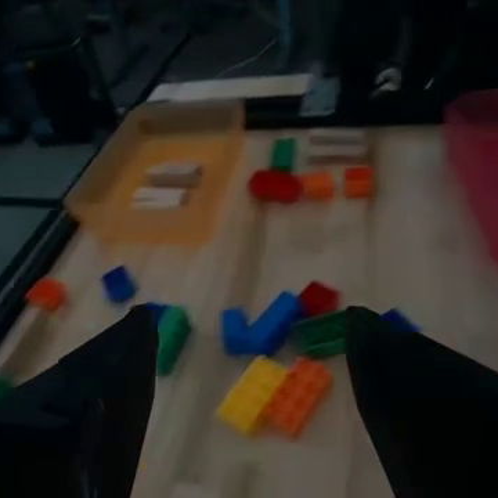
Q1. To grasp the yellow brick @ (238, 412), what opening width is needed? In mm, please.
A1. 30 millimetres

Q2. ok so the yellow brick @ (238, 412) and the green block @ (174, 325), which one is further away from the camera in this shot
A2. The green block

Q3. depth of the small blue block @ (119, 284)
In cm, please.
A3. 50.8 centimetres

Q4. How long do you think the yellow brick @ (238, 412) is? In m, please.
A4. 0.066 metres

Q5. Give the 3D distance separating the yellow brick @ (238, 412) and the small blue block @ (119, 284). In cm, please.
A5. 20.9 centimetres

